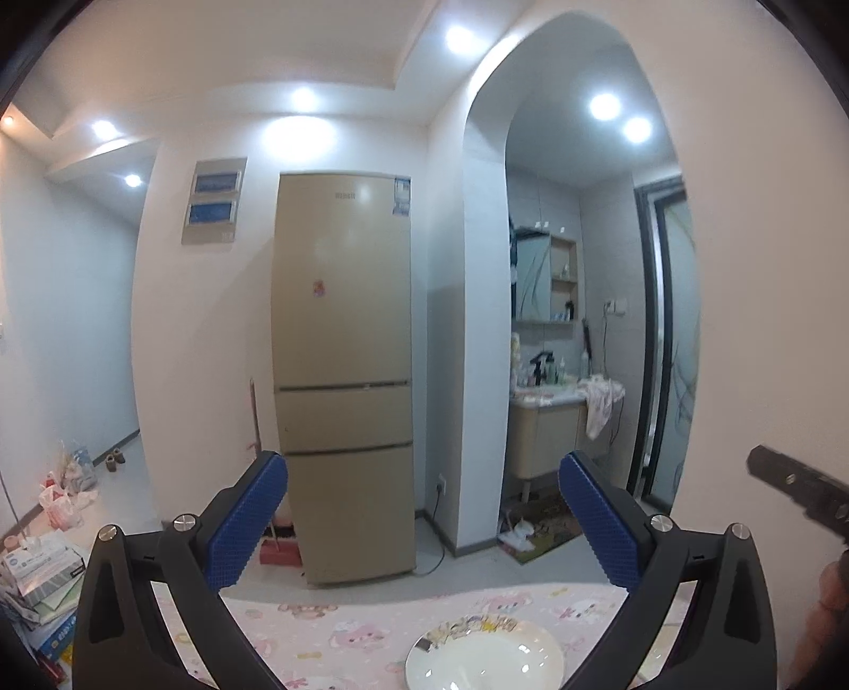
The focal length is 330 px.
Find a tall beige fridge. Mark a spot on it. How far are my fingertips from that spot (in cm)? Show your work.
Where the fingertips would meet: pixel (423, 443), depth: about 13.1 cm
Tall beige fridge: pixel (340, 278), depth: about 111.4 cm
Forward = object depth - fingertip depth = 111.4 - 13.1 = 98.3 cm
Right of the fingertips: about -29.9 cm
Down from the fingertips: about -31.8 cm
Total distance = sqrt(forward^2 + right^2 + down^2) = sqrt(98.3^2 + (-29.9)^2 + (-31.8)^2) = 107.6 cm
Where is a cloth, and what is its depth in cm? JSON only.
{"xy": [603, 391], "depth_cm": 160.6}
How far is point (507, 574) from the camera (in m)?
1.300
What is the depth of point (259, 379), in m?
1.469
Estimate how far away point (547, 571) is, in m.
1.270
